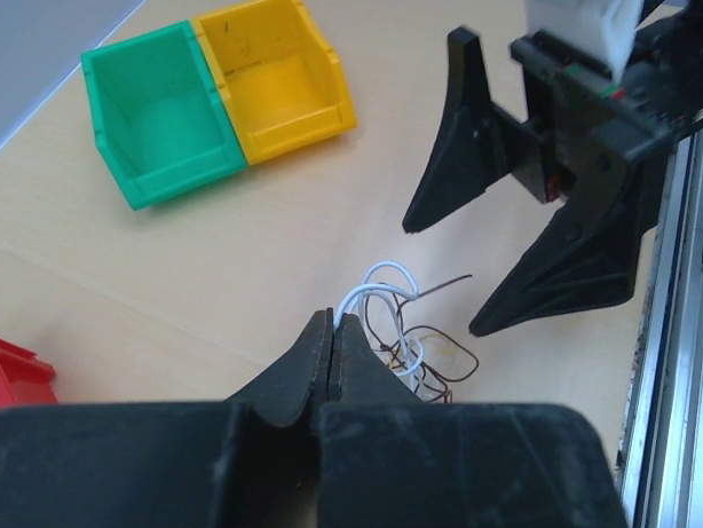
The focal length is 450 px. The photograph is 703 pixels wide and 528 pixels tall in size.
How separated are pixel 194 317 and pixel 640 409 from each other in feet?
1.243

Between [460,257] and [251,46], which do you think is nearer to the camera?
[460,257]

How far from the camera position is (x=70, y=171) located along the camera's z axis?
50.3 cm

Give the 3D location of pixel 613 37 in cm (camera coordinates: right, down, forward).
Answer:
(10.2, -8.9, 17.4)

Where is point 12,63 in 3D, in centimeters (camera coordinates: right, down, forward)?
(-39.6, -23.4, 52.5)

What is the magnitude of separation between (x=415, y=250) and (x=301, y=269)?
108 mm

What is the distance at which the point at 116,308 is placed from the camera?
1.367 feet

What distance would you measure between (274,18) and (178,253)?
0.951 feet

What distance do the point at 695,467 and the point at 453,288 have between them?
0.219 metres

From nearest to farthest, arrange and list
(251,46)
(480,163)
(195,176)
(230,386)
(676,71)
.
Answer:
(676,71)
(480,163)
(230,386)
(195,176)
(251,46)

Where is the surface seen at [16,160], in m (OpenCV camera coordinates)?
(-0.387, -0.119, 0.517)

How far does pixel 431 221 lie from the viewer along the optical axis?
29.8 centimetres

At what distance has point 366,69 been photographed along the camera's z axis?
54.2 cm

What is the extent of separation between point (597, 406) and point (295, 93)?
0.443 meters

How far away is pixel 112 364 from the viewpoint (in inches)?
15.38

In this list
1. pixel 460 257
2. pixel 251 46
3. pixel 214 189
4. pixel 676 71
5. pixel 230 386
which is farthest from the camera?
pixel 251 46

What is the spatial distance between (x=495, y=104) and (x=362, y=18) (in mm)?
406

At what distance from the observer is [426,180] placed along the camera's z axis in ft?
0.906

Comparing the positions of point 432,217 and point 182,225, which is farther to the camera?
point 182,225

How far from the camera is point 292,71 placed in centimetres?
54.5

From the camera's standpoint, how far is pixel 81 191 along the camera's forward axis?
1.598 ft

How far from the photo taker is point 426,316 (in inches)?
15.33

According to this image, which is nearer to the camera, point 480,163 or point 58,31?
point 480,163
